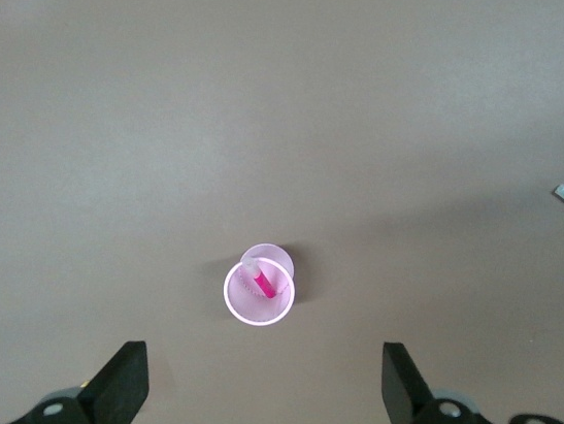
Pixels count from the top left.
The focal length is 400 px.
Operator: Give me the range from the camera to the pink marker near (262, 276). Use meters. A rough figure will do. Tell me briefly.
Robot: About 0.53 metres from the camera.
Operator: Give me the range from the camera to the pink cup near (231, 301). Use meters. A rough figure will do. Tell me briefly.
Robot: About 0.52 metres from the camera.
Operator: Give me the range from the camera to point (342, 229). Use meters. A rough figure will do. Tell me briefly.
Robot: About 0.59 metres from the camera.
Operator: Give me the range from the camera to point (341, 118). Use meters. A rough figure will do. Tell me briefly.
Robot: About 0.57 metres from the camera.
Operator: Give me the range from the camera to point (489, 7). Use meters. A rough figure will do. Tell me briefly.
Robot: About 0.54 metres from the camera.
